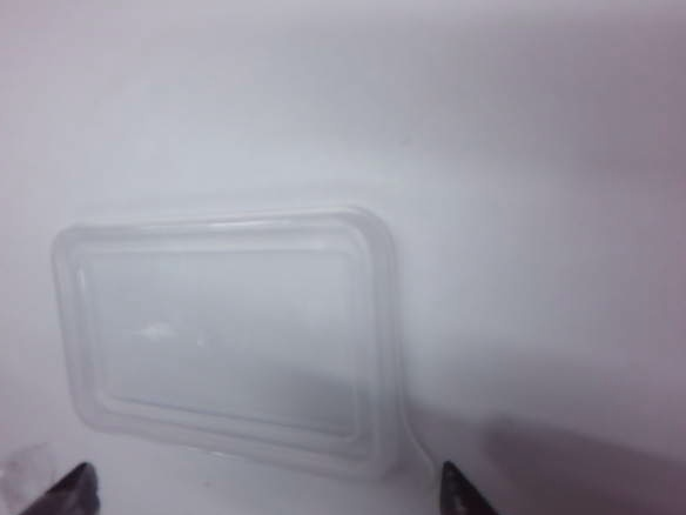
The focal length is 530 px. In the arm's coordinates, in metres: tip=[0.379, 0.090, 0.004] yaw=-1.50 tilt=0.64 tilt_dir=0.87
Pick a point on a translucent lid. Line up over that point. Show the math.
Translucent lid: at (235, 334)
Spot straight below the gripper: (378, 383)
Gap right in the picture ≈ -0.047 m
Gap up in the picture ≈ 0.006 m
Picture right, in the arm's axes = (cos(yaw), sin(yaw)) = (cos(-1.50), sin(-1.50)) = (0.071, -0.997)
Picture up, in the arm's axes = (-sin(yaw), cos(yaw)) = (0.997, 0.071)
Move = gap right · picture right + gap up · picture up = -0.047 · (0.071, -0.997) + 0.006 · (0.997, 0.071) = (0.003, 0.047) m
New position = tip + move = (0.379, 0.090) + (0.003, 0.047) = (0.382, 0.137) m
Length of the move = √(0.003² + 0.047²) = 0.047 m
Already lined up (within 0.02 m)? 0.047 ≥ 0.02, so no
